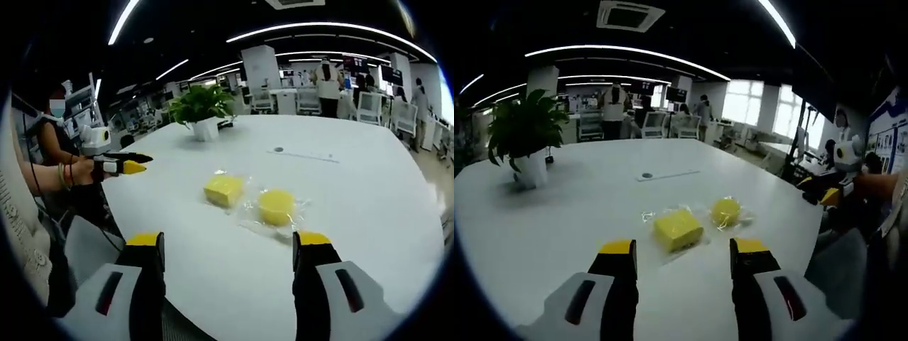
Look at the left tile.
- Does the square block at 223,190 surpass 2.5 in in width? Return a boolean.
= True
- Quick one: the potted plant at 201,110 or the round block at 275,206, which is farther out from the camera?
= potted plant
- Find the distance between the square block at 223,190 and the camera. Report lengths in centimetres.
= 37.9
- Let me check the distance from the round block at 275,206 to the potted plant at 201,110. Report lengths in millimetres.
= 647
